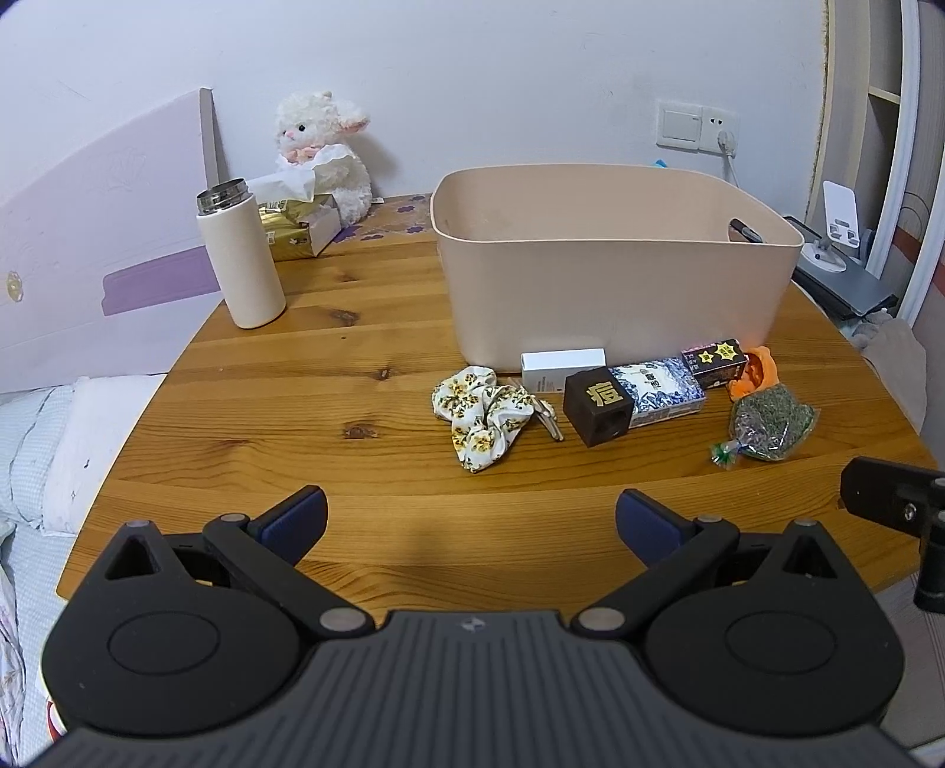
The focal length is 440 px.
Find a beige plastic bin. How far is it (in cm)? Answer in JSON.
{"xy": [614, 295], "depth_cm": 27.4}
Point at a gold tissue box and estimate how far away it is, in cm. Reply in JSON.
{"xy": [295, 227], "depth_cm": 53.0}
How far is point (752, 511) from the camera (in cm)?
22.7
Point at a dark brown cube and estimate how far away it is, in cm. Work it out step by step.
Location: (597, 405)
Opposite edges: (576, 372), (618, 436)
Size in pixels = √((618 − 576)² + (436 − 372)²) = 77 px
Actual size ≈ 5.1 cm
Distance from the camera = focal length × actual size ÷ size in pixels = 440 × 5.1 ÷ 77 = 29.1 cm
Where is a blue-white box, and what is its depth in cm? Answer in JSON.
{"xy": [664, 389], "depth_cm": 28.5}
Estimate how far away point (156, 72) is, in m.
0.495
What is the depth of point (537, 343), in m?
0.305
